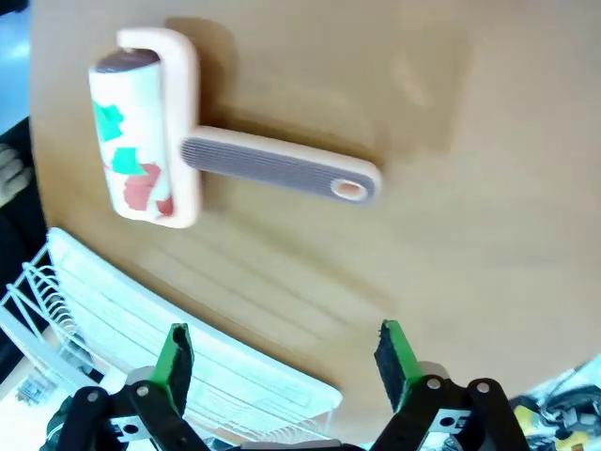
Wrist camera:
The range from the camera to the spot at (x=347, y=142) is eighteen centimetres.
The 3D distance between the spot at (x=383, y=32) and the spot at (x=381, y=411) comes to forty-five centimetres.
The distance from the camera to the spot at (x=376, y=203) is twenty centimetres.
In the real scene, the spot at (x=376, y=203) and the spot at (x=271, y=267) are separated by eleven centimetres, point to point.
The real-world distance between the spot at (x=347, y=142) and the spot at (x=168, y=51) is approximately eleven centimetres.
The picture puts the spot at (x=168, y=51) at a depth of fifteen centimetres.
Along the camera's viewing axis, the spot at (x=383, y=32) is thirteen centimetres out.
